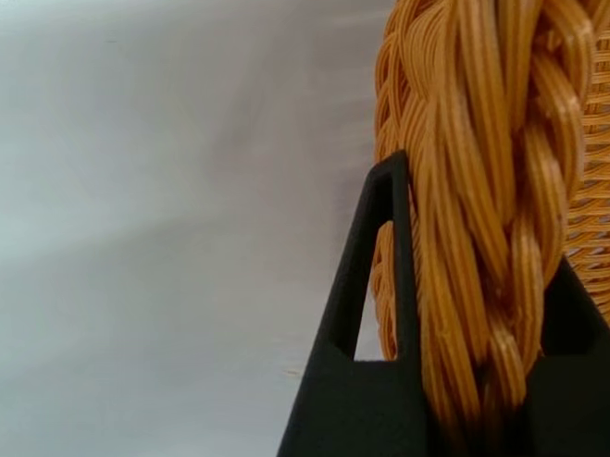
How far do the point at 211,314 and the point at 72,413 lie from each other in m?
0.042

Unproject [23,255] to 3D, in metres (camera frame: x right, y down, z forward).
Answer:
(-0.064, 0.006, 0.150)

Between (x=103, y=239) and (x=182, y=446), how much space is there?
0.068 m

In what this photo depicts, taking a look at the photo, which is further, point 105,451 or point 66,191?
point 105,451

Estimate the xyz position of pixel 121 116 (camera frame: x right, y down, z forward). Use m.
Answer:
(-0.042, -0.027, 0.147)

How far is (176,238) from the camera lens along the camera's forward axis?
162 millimetres

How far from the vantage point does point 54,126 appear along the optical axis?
0.467 feet

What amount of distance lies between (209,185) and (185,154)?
10mm

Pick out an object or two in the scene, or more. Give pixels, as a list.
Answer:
- braid [503, 163]

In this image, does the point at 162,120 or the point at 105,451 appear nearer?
the point at 162,120

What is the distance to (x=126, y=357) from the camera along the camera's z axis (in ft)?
0.552

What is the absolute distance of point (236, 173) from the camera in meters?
0.162

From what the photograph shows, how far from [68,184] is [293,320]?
0.239 feet

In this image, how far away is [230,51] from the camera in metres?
0.150

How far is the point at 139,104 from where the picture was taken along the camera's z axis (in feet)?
0.482

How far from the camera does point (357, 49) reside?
0.531 feet

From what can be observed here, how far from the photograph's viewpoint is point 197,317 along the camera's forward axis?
0.563 ft
